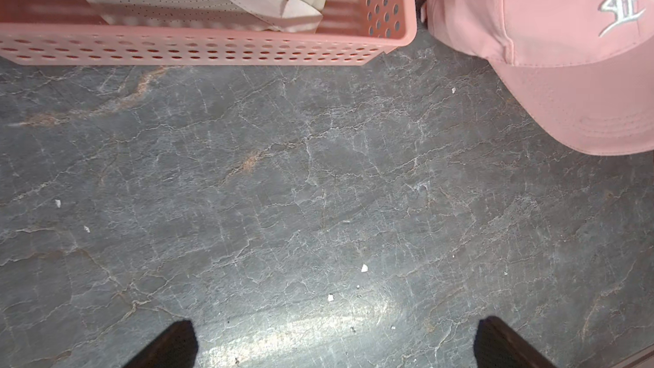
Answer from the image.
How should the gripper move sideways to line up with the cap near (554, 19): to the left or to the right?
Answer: right
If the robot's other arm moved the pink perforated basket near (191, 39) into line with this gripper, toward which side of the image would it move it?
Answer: right
